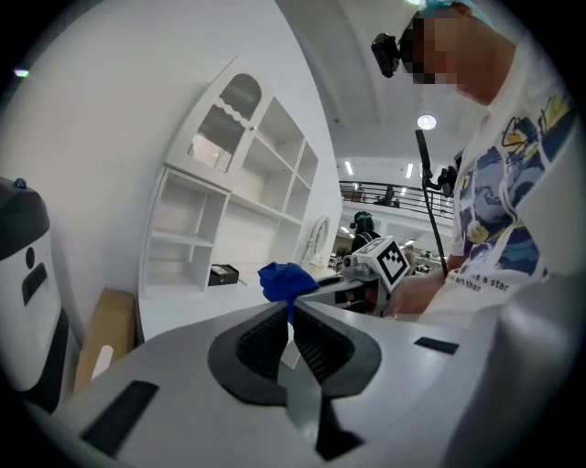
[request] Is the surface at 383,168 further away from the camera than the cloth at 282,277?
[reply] Yep.
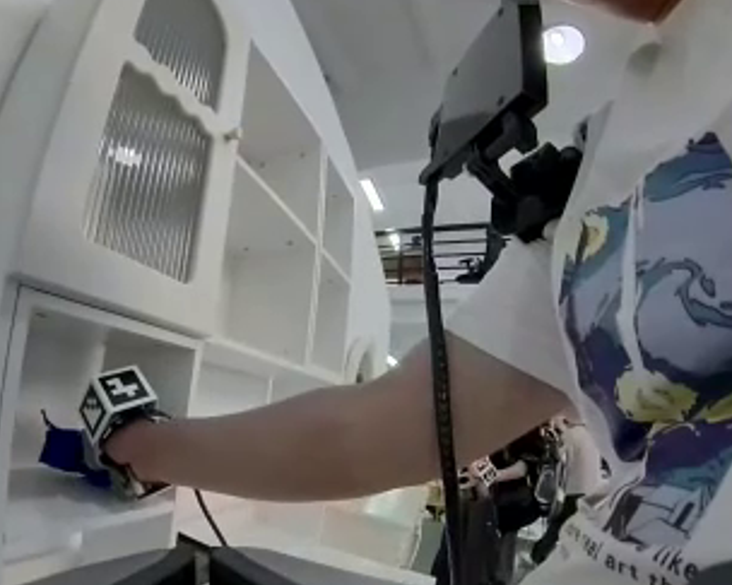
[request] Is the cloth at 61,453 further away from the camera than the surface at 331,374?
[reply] Nope.
